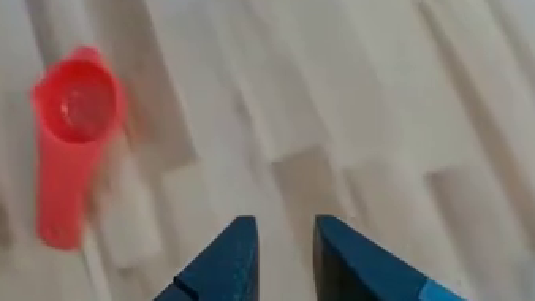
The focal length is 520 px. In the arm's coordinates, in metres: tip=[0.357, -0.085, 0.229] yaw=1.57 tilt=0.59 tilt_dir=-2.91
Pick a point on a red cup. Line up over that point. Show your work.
Red cup: at (79, 105)
Going straight down, the gripper lands at: (314, 254)
Error right in the image: about -0.161 m
Error up in the image: about 0.103 m
Image right, in the arm's axes = (cos(yaw), sin(yaw)) = (cos(1.57), sin(1.57)) = (0.001, 1.000)
Image up, in the arm's axes = (-sin(yaw), cos(yaw)) = (-1.000, 0.001)
Move = error right * image right + error up * image up = -0.161 * (0.001, 1.000) + 0.103 * (-1.000, 0.001) = (-0.103, -0.161) m
New position = tip + move = (0.357, -0.085) + (-0.103, -0.161) = (0.254, -0.246) m
Distance to move = sqrt((-0.103)^2 + (-0.161)^2) = 0.191 m
Lined up already (within 0.02 m)? 0.191 >= 0.02, so no
